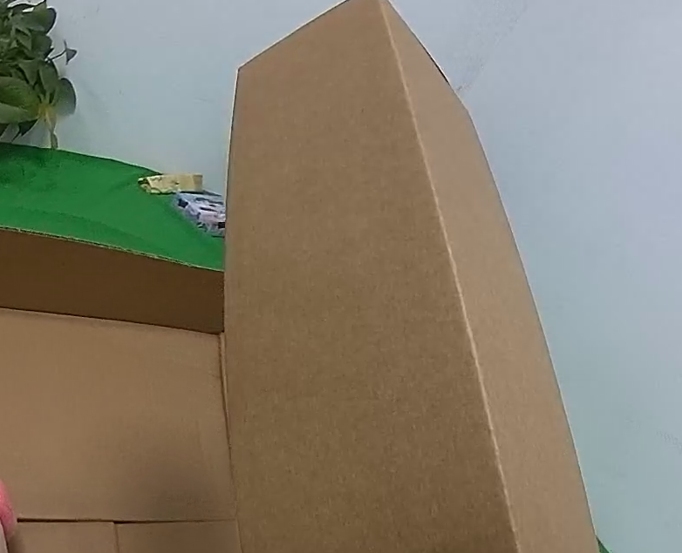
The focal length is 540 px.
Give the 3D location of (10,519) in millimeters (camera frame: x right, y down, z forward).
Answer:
(-198, 121, 245)

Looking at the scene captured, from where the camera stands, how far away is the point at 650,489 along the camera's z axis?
67.2 cm

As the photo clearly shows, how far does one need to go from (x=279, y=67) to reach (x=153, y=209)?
0.902 meters

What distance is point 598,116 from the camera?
3.117ft

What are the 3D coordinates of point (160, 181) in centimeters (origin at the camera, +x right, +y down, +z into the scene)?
(-39.5, -22.4, 112.4)

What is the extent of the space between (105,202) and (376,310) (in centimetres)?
96.8

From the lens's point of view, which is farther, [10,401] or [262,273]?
[10,401]

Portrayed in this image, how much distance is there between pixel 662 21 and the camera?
0.877 metres

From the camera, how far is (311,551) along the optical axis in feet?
0.321

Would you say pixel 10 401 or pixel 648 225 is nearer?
pixel 10 401

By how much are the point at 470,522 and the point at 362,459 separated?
0.085 feet

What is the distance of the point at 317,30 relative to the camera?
182mm

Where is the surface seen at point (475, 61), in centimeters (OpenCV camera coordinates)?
(30.7, -56.0, 125.1)

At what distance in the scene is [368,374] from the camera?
0.108 meters

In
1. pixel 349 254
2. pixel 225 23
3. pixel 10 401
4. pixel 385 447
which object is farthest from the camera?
pixel 225 23

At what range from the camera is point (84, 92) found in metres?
1.037

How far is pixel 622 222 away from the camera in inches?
33.41

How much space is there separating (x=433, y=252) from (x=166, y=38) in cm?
113.3

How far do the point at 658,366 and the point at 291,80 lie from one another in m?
0.774

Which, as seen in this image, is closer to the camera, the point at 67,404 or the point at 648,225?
the point at 67,404

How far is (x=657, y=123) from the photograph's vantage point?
0.840 metres

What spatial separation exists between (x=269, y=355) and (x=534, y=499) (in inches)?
2.68

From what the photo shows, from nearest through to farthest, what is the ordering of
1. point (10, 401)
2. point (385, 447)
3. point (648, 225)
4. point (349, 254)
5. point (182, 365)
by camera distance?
1. point (385, 447)
2. point (349, 254)
3. point (10, 401)
4. point (182, 365)
5. point (648, 225)
